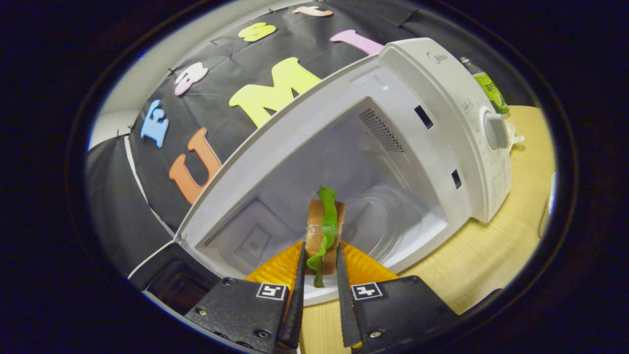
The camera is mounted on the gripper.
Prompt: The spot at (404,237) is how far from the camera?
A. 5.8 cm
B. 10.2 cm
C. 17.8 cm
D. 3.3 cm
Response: C

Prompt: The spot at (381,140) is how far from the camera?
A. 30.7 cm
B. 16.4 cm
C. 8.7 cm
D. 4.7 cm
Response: B

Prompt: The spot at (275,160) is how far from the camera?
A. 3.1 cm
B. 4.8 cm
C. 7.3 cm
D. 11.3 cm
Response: D

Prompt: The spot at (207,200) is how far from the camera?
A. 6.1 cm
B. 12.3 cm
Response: B

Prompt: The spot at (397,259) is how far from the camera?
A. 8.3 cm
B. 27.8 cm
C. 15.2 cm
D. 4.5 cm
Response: C

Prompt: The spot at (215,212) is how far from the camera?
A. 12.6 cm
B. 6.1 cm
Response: A

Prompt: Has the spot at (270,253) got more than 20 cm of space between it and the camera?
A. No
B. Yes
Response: B

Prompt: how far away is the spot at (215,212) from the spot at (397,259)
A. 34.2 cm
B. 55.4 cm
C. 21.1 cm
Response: C

